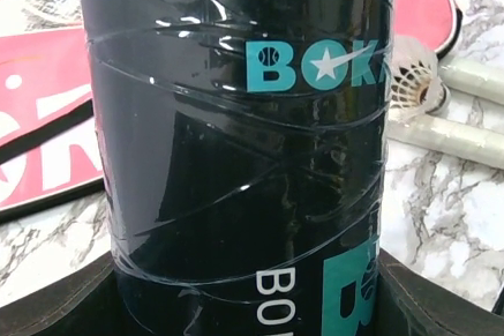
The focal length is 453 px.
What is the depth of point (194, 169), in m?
0.08
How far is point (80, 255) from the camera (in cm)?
38.5
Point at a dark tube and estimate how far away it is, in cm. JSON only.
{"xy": [235, 140], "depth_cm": 7.8}
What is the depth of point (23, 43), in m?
0.47
